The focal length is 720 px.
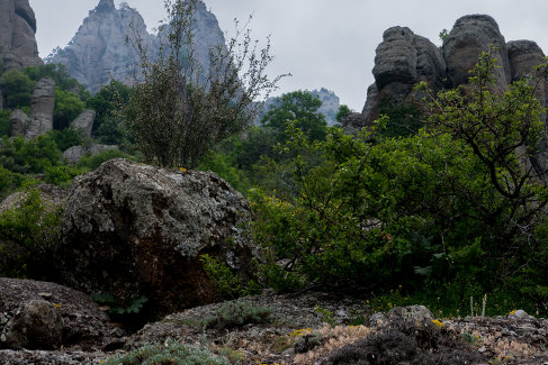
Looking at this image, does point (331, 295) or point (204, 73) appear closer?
point (331, 295)

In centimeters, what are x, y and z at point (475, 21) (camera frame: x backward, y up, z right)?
(-4090, 879, 1100)

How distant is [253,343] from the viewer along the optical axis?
7155 mm

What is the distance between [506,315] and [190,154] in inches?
319

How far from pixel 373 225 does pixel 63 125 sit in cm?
5326

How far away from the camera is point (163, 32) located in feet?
49.0

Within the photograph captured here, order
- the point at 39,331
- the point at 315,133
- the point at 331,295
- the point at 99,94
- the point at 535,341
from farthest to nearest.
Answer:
the point at 99,94, the point at 315,133, the point at 331,295, the point at 39,331, the point at 535,341

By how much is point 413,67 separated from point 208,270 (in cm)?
3101

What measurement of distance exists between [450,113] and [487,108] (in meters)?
0.44

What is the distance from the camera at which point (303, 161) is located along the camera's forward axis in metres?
9.98

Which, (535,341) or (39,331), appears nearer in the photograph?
(535,341)

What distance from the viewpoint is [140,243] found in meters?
9.57

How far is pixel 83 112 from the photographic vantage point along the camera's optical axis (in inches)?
2316

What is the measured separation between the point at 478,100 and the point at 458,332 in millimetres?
4081

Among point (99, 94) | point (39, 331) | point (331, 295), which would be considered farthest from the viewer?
point (99, 94)

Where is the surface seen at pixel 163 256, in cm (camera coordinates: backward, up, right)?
(-959, -101, -149)

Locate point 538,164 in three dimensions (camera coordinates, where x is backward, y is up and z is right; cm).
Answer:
(-952, 22, 338)

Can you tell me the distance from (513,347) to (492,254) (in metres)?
3.20

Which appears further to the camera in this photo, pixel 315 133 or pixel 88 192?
pixel 315 133

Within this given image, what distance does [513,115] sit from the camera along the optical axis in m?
8.77

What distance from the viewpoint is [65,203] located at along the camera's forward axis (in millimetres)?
10653

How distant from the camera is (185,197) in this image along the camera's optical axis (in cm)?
1000

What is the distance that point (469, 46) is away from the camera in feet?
130
